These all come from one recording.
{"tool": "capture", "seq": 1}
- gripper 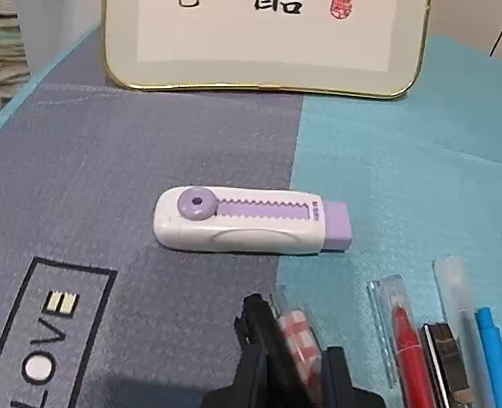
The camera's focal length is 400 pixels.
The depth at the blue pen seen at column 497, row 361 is thirteen centimetres.
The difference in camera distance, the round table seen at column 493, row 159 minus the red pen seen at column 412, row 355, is nine centimetres.
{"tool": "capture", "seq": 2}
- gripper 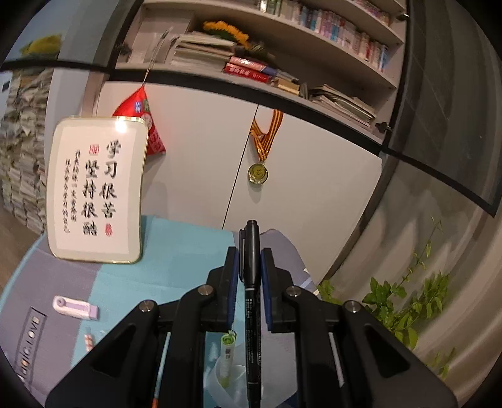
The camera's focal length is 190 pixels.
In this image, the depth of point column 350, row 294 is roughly seventy-six centimetres.
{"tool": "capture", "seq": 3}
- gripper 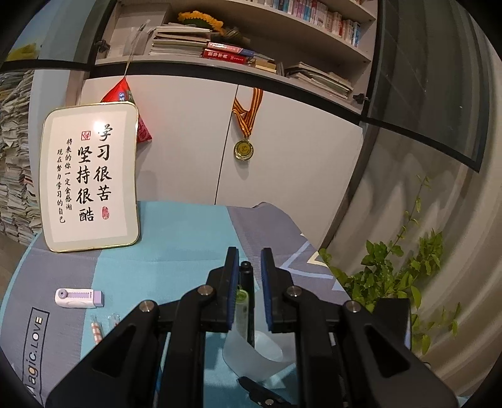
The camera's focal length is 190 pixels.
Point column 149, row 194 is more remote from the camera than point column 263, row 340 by thirty-eight centimetres.
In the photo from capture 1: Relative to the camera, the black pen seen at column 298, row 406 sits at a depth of eleven centimetres.
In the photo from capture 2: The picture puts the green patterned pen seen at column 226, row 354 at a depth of eleven centimetres.
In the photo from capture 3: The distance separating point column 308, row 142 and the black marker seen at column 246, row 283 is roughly sixty centimetres.
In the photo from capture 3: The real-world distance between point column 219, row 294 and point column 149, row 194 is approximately fifty-nine centimetres.
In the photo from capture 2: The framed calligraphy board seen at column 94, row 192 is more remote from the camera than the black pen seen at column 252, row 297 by thirteen centimetres.
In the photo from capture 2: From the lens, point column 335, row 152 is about fifty-eight centimetres away.
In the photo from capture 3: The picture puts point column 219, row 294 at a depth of eight centimetres.
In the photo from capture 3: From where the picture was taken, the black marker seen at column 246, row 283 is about twelve centimetres away.
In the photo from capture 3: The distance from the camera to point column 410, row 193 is fifty-three centimetres.
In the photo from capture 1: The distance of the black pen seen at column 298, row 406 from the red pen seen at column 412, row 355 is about five centimetres.
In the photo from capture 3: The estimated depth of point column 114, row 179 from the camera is twenty-four centimetres.
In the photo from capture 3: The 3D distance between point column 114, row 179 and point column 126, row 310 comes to nineteen centimetres.
